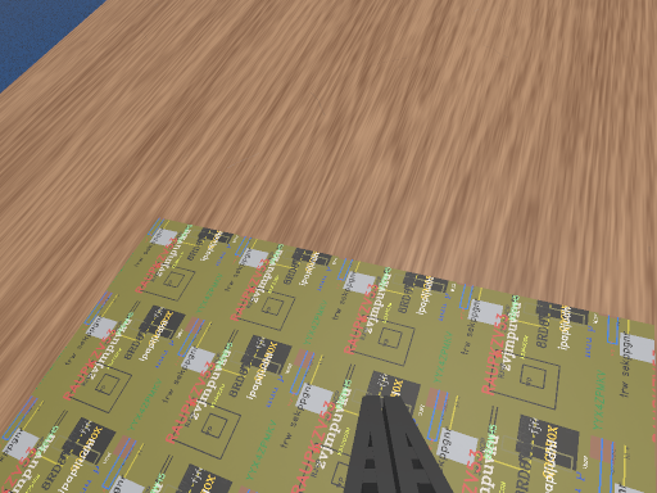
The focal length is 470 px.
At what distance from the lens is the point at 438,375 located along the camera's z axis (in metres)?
0.163

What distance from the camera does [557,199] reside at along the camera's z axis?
0.699 feet

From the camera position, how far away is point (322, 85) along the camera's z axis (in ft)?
0.973

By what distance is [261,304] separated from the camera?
0.634ft

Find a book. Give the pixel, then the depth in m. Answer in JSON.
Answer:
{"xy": [295, 365], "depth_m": 0.175}

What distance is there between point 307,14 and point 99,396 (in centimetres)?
30.0

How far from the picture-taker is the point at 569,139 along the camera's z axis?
23.4 centimetres

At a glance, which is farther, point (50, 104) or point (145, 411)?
point (50, 104)

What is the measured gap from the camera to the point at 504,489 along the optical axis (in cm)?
14.0

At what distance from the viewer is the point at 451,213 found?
219 mm

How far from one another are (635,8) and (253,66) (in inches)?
9.71

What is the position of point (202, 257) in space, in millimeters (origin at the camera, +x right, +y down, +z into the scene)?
(-58, 5, 214)

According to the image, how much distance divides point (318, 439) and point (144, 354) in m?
0.080

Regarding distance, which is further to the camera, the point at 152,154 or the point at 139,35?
the point at 139,35

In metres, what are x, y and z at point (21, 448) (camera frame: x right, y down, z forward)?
(-0.114, 0.075, 0.173)

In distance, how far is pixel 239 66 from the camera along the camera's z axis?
327mm

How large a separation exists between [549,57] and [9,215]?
33.0cm

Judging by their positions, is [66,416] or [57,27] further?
[57,27]
